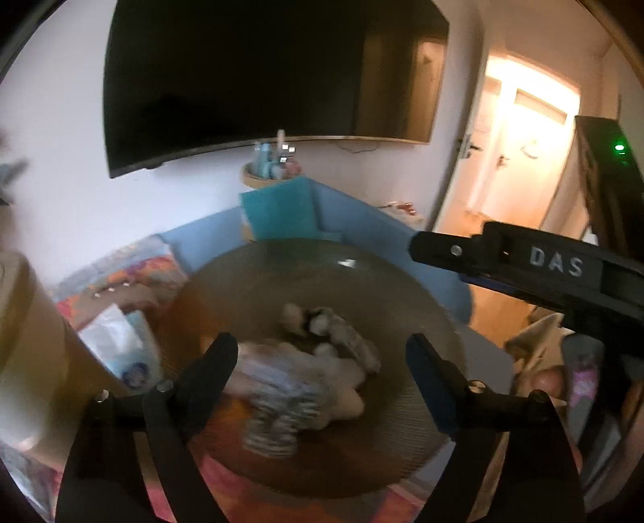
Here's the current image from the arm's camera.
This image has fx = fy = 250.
| depth at the spot at pixel 253,102 | 11.6 inches |
| the spot at pixel 389,268 to the spot at pixel 320,382 straight line | 6.7 inches |
| wide round grey-brown bowl (x, y) | 281,266 |
| tissue pack pixel | 120,342 |
